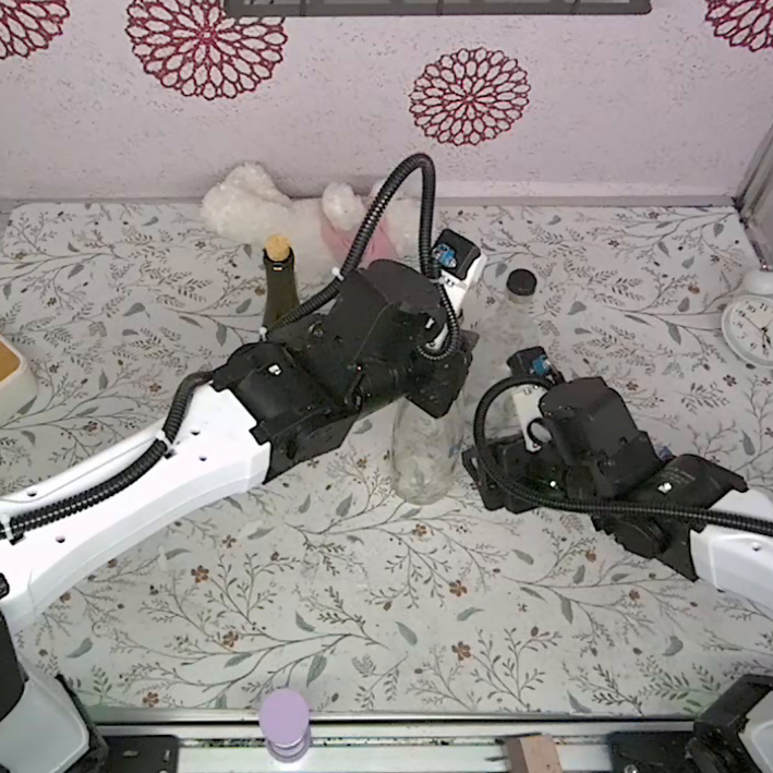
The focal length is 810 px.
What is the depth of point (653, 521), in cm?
60.2
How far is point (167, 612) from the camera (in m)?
0.859
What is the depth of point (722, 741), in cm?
66.4
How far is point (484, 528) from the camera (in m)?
0.918
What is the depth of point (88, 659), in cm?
82.7
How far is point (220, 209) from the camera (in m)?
1.070
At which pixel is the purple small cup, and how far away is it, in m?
(284, 715), 0.707 m
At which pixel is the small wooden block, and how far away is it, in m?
(532, 763), 0.744 m
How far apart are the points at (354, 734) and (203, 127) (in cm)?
79.6
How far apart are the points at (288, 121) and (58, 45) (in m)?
0.325
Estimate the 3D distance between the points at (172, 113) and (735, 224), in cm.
85.2
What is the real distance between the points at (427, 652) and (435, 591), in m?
0.063
